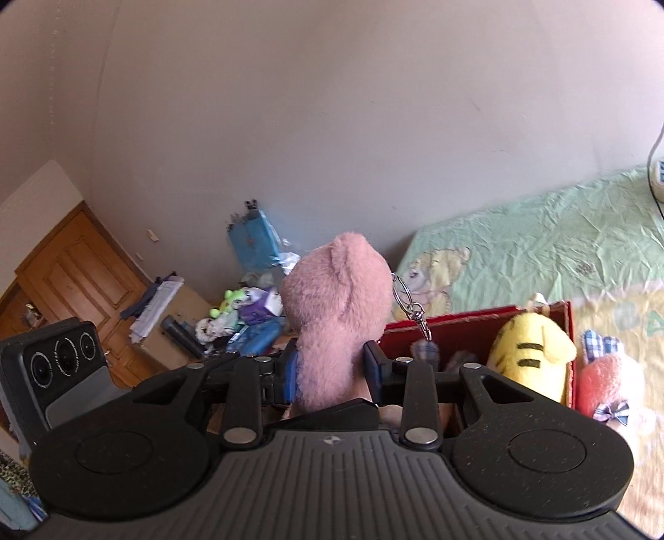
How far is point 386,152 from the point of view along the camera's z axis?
2.109 ft

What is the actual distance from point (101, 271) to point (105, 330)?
18.80 inches

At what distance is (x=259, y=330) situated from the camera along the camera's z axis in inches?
33.06

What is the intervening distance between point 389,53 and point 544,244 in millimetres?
447

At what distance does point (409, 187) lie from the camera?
679 millimetres

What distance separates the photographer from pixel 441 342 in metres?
0.31

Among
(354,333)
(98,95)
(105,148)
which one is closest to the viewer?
(354,333)

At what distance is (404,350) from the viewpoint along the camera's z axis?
34.5 centimetres

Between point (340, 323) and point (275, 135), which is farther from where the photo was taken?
point (275, 135)

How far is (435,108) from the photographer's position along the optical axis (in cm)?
52.0

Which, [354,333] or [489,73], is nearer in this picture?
[354,333]

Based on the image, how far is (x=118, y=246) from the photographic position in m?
2.13

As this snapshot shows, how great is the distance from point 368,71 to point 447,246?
395 mm

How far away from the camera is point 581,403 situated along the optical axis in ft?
0.61

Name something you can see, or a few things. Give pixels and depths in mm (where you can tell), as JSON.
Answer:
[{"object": "pink plush bear", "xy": [336, 316], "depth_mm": 127}, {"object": "bed", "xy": [540, 245], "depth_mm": 437}, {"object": "red box", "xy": [469, 322], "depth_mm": 274}, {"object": "metal keyring", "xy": [409, 301]}, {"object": "pink bunny plush", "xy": [606, 386]}, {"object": "yellow striped plush", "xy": [531, 353], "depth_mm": 170}]

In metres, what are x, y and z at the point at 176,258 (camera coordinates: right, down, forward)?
(-0.896, -0.064, 1.614)

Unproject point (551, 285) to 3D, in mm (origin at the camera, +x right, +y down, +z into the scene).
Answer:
(316, 23, 369)

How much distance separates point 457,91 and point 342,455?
60.5cm
